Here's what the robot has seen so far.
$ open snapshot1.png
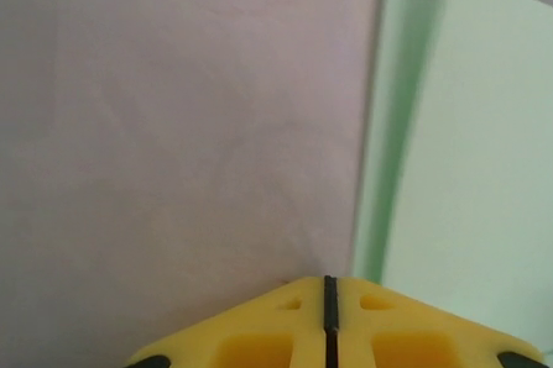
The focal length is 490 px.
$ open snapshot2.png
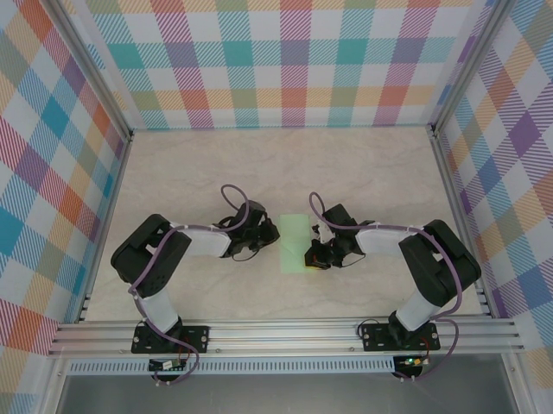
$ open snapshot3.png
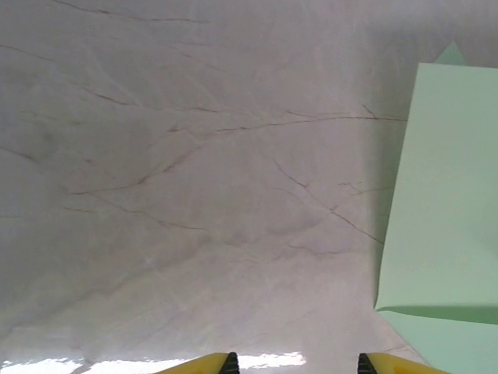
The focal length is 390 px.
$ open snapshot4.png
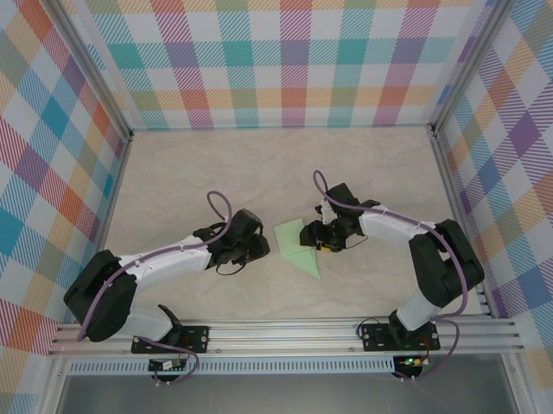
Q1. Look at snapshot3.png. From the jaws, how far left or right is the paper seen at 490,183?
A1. It comes to 7.8 centimeters right.

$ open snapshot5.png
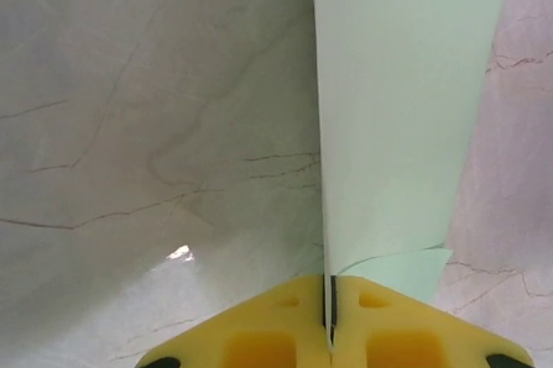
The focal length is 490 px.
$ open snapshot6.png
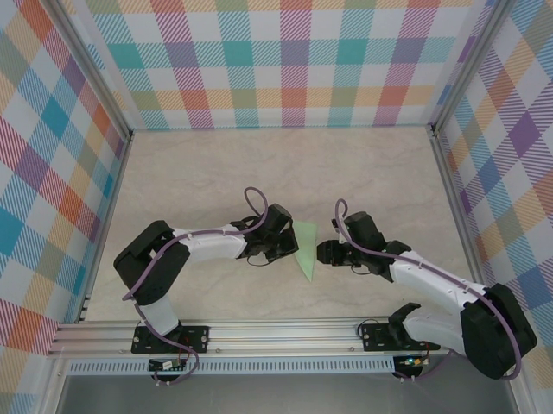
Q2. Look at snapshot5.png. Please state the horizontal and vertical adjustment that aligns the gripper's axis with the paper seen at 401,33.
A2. Roughly 1.9 centimeters right and 3.7 centimeters up.

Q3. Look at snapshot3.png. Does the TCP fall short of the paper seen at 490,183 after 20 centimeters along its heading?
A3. no

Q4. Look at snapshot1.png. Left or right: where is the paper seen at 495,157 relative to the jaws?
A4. Right.

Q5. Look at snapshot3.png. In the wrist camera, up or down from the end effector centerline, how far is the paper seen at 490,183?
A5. It's 1.8 centimeters up.

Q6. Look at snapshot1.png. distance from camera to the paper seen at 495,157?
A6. Around 12.8 centimeters.

